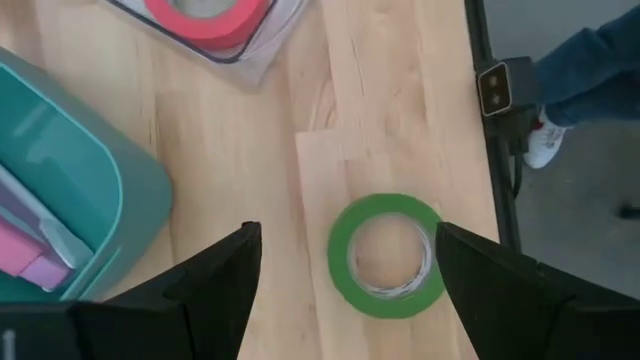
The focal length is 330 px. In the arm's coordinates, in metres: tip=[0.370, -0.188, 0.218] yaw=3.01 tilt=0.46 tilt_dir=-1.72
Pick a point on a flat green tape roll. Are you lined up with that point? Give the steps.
Flat green tape roll: at (387, 255)
Going straight down, the gripper lands at: (332, 226)
Offset right in the image ~ 0.056 m
Offset up in the image ~ -0.029 m
Image right, in the arm's axes = (cos(yaw), sin(yaw)) = (cos(3.01), sin(3.01)) = (-0.991, 0.131)
Image up, in the arm's axes = (-sin(yaw), cos(yaw)) = (-0.131, -0.991)
Move = offset right * image right + offset up * image up = 0.056 * (-0.991, 0.131) + (-0.029) * (-0.131, -0.991) = (-0.052, 0.036) m
New position = tip + move = (0.370, -0.188) + (-0.052, 0.036) = (0.318, -0.152) m
Distance to move = sqrt((-0.052)**2 + 0.036**2) = 0.063 m
Lined up (within 0.02 m)? 0.063 >= 0.02, so no
